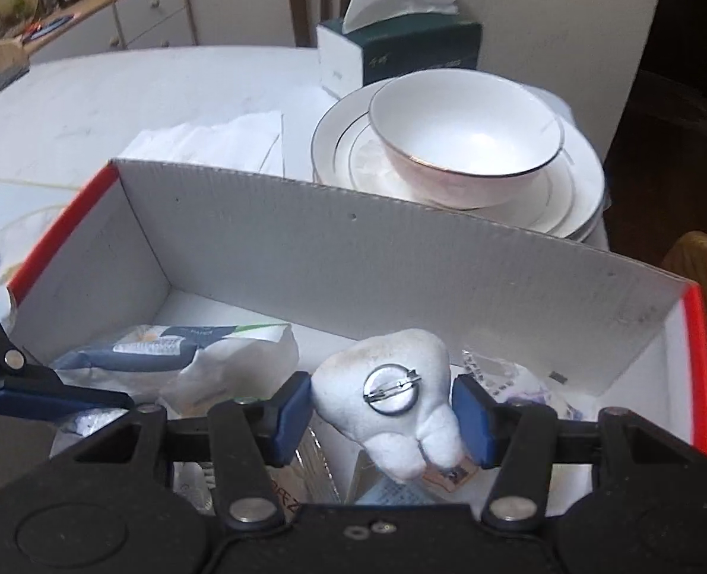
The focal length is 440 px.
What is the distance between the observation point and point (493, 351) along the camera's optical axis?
0.21 m

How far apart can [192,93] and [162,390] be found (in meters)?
0.42

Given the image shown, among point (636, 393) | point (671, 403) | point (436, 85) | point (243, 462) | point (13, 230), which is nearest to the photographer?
point (243, 462)

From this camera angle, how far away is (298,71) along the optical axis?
465mm

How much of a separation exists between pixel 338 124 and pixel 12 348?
0.26m

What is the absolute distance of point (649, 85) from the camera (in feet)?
6.35

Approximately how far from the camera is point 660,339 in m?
0.16

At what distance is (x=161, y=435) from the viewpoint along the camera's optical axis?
0.267 ft

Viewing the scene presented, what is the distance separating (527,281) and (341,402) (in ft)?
0.30

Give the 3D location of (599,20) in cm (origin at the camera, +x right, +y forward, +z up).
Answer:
(59.5, 82.2, 66.1)

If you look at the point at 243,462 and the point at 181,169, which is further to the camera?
the point at 181,169

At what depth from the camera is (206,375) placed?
6.02 inches

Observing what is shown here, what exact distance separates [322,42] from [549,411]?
1.327 ft

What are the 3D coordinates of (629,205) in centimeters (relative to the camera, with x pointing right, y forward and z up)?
(100.6, 137.7, 30.0)

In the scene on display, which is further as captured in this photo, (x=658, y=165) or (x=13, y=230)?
(x=658, y=165)

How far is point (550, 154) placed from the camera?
0.719ft

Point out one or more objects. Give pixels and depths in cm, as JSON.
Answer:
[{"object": "desk", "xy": [116, 105], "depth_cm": 46.0}]

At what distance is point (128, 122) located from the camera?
0.43 m
